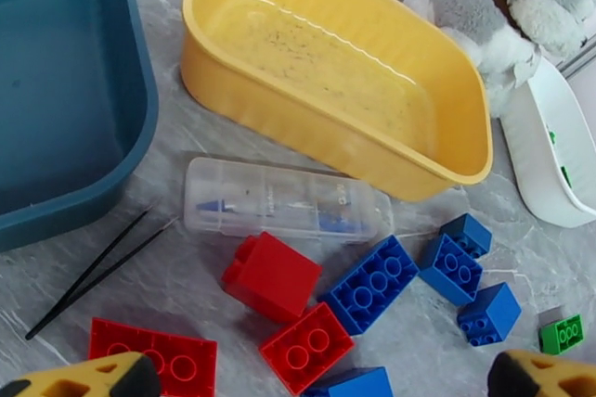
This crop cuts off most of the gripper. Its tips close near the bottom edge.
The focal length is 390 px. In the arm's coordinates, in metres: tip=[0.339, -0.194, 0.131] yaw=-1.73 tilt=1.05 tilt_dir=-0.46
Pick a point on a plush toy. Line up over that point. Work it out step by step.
Plush toy: pixel (537, 0)
Going straight down, the gripper lands at: (222, 373)
Gap right in the picture ~ 0.186 m
Gap up in the picture ~ 0.271 m
Picture right, in the arm's axes = (cos(yaw), sin(yaw)) = (cos(-1.73), sin(-1.73)) = (-0.159, -0.987)
Picture up, in the arm's axes = (-sin(yaw), cos(yaw)) = (0.987, -0.159)
Move = gap right * picture right + gap up * picture up = 0.186 * (-0.159, -0.987) + 0.271 * (0.987, -0.159) = (0.238, -0.227) m
Target = tip + move = (0.339, -0.194) + (0.238, -0.227) = (0.577, -0.421) m
Length of the move = sqrt(0.238**2 + (-0.227)**2) = 0.329 m
Lined up before the move (within 0.02 m)? 0.329 >= 0.02, so no
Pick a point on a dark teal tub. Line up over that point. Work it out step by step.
Dark teal tub: pixel (62, 102)
Going straight down, the gripper lands at: (222, 373)
Gap right in the picture ~ -0.128 m
Gap up in the picture ~ 0.141 m
Picture right, in the arm's axes = (cos(yaw), sin(yaw)) = (cos(-1.73), sin(-1.73)) = (-0.159, -0.987)
Picture up, in the arm's axes = (-sin(yaw), cos(yaw)) = (0.987, -0.159)
Move = gap right * picture right + gap up * picture up = -0.128 * (-0.159, -0.987) + 0.141 * (0.987, -0.159) = (0.160, 0.104) m
Target = tip + move = (0.339, -0.194) + (0.160, 0.104) = (0.499, -0.090) m
Length of the move = sqrt(0.160**2 + 0.104**2) = 0.191 m
Lined up before the move (within 0.02 m)? 0.191 >= 0.02, so no
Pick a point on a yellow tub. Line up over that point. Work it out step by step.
Yellow tub: pixel (299, 51)
Going straight down, the gripper lands at: (222, 373)
Gap right in the picture ~ 0.033 m
Gap up in the picture ~ 0.247 m
Picture right, in the arm's axes = (cos(yaw), sin(yaw)) = (cos(-1.73), sin(-1.73)) = (-0.159, -0.987)
Picture up, in the arm's axes = (-sin(yaw), cos(yaw)) = (0.987, -0.159)
Move = gap right * picture right + gap up * picture up = 0.033 * (-0.159, -0.987) + 0.247 * (0.987, -0.159) = (0.239, -0.072) m
Target = tip + move = (0.339, -0.194) + (0.239, -0.072) = (0.578, -0.266) m
Length of the move = sqrt(0.239**2 + (-0.072)**2) = 0.250 m
Lined up before the move (within 0.02 m)? 0.250 >= 0.02, so no
